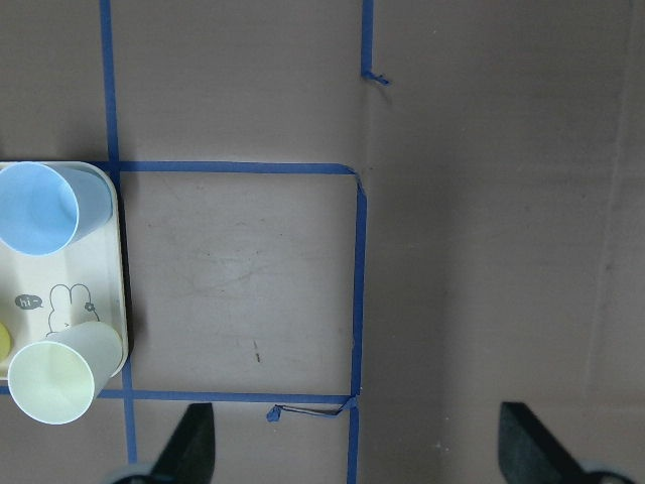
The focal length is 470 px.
Prompt: how far forward must the claw go to be level with the IKEA cup at column 52, row 206
Roughly is fine.
Response: About 11 inches

Prompt: Point the gripper at the IKEA cup at column 52, row 206: going by the camera picture, up or down?
Response: Up

Prompt: which way to nudge the arm for the IKEA cup at column 52, row 206, left or right
Response: Left

